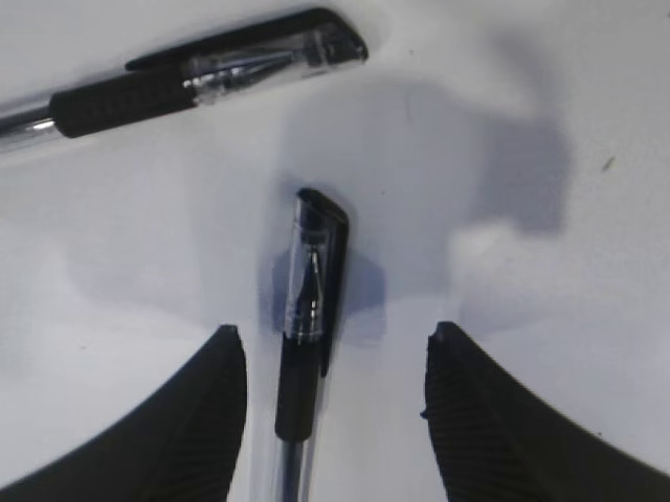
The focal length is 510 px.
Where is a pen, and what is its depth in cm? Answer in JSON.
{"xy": [310, 42], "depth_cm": 10.7}
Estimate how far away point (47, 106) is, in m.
0.12
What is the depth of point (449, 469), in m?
0.10
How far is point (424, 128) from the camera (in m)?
0.12
